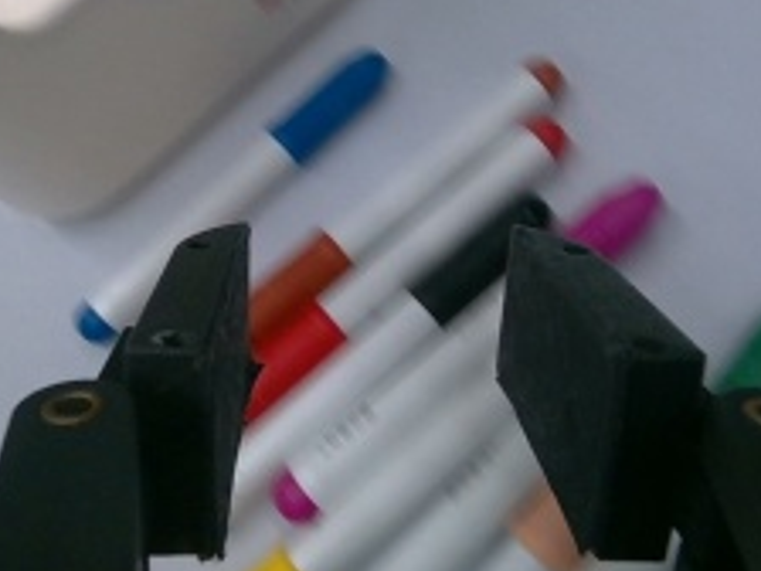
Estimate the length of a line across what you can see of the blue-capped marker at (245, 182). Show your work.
Physical span ≈ 13.5 cm
Edges: (82, 333), (382, 57)
Span in pixels = √((382 - 82)² + (333 - 57)²) = 408 px
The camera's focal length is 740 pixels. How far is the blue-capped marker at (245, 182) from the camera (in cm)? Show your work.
Depth = focal length × physical span / span in pixels = 740 × 13.5 / 408 = 24.5 cm
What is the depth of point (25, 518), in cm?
5.6
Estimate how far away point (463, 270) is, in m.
0.21
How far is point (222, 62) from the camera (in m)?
0.25
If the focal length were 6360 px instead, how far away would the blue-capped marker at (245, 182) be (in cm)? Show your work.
Depth = focal length × physical span / span in pixels = 6360 × 13.5 / 408 = 210.4 cm
